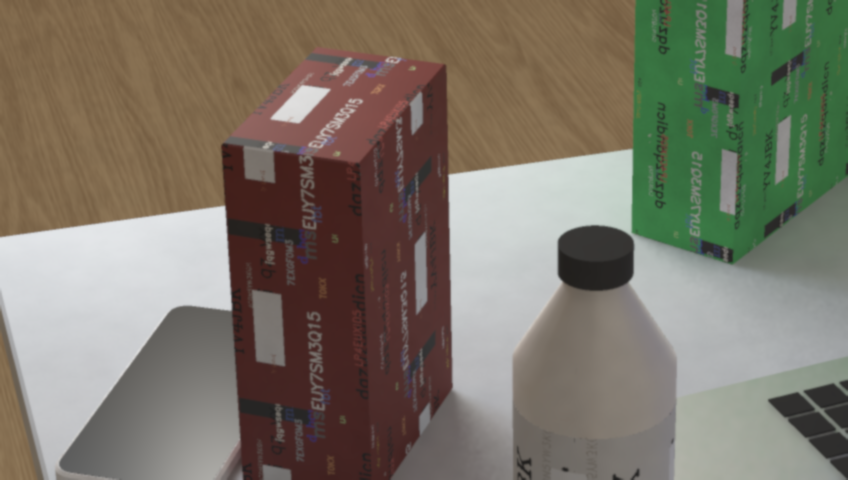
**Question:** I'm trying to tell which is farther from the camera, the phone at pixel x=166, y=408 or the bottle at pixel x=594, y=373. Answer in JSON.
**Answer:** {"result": "phone"}

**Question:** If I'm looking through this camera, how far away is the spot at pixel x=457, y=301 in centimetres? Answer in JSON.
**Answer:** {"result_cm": 133.2}

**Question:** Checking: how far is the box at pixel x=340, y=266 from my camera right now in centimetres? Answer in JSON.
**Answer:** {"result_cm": 111.7}

